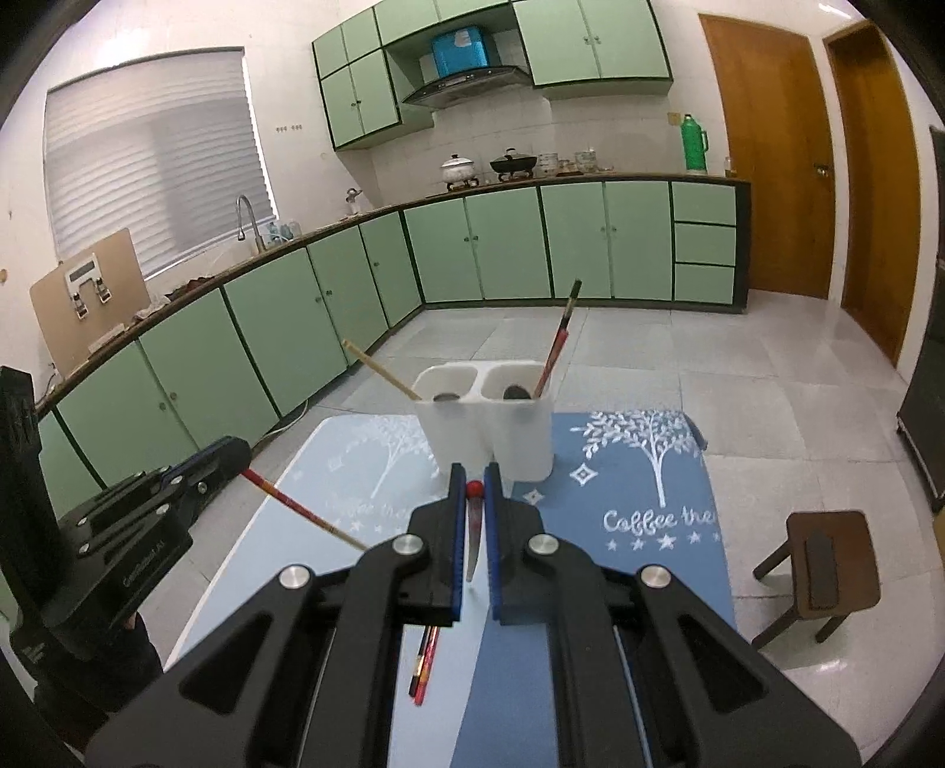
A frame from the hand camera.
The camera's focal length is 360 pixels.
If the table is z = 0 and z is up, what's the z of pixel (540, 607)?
It's 25.1 cm up.
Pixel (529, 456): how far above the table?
It's 4.2 cm up.
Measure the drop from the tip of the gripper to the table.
The tips are 22.4 cm up.
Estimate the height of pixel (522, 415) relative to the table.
It's 10.3 cm up.
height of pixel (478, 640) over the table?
Its height is 0.0 cm.
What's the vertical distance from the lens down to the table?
It's 32.4 cm up.
